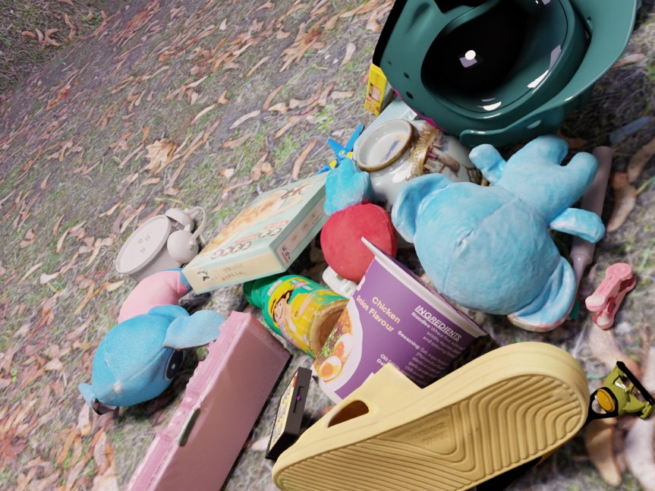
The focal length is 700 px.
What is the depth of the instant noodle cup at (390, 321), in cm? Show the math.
Edge pixels: (322, 391), (436, 290)
True size ~ 13.3 cm
Apparent size = sqrt((436 - 322)**2 + (391 - 290)**2) = 152 px
Depth = focal length * true size / apparent size = 700 * 13.3 / 152 = 61.2 cm
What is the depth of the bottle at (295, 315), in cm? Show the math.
Edge pixels: (244, 282), (331, 331)
True size ~ 10.7 cm
Apparent size = sqrt((331 - 244)**2 + (331 - 282)**2) = 100 px
Depth = focal length * true size / apparent size = 700 * 10.7 / 100 = 74.9 cm
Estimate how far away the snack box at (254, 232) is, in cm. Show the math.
Edge pixels: (197, 293), (325, 171)
True size ~ 21.6 cm
Apparent size = sqrt((325 - 197)**2 + (293 - 171)**2) = 177 px
Depth = focal length * true size / apparent size = 700 * 21.6 / 177 = 85.4 cm
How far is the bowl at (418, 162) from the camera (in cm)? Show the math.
Edge pixels: (370, 179), (469, 150)
True size ~ 11.5 cm
Apparent size = sqrt((469 - 370)**2 + (179 - 150)**2) = 103 px
Depth = focal length * true size / apparent size = 700 * 11.5 / 103 = 78.2 cm
